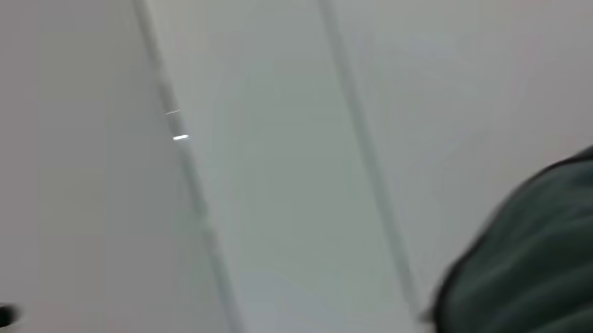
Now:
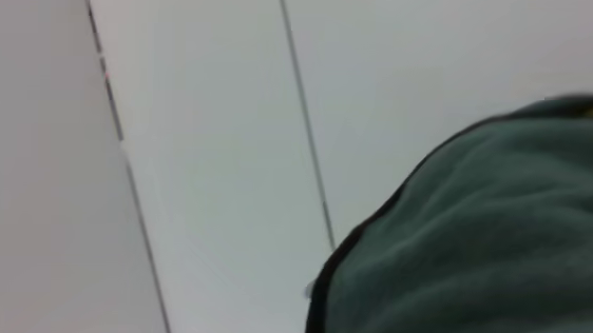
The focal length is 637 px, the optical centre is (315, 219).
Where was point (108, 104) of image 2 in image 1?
[196, 195]
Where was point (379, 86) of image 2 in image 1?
[444, 151]
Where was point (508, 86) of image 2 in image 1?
[560, 138]
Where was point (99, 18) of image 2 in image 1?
[183, 123]
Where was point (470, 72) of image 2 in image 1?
[524, 129]
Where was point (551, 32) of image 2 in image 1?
[591, 89]
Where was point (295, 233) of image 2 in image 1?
[381, 287]
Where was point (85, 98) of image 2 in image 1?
[177, 192]
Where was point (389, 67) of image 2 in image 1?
[452, 134]
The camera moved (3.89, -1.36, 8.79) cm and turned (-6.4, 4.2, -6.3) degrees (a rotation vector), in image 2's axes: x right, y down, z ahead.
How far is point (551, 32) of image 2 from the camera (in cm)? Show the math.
Match in image 1: (591, 89)
Lens distortion: small
Without the rotation = (591, 89) rotated by (6.4, -4.2, 6.3) degrees = (560, 47)
Shift in y = 47 - 32 = 15 px
Pixels from centre = 47 - 219 = -172 px
Depth = (focal length * move down - pixels from centre * move ahead) / shift = (637 * (-1.36) - (-172) * 8.79) / 15 = (-866.32 - (-1511.88)) / 15 = 645.56 / 15 = 43.0 cm
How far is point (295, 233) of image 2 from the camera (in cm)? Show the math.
Match in image 1: (381, 287)
Lens distortion: small
Without the rotation = (381, 287) rotated by (6.4, -4.2, 6.3) degrees = (330, 220)
Shift in x = 330 - 295 = 35 px
Pixels from centre = 330 - 315 = 15 px
Depth = (focal length * move right - pixels from centre * move ahead) / shift = (637 * 3.89 - 15 * 8.79) / 35 = (2477.93 - 131.85) / 35 = 2346.08 / 35 = 67.0 cm
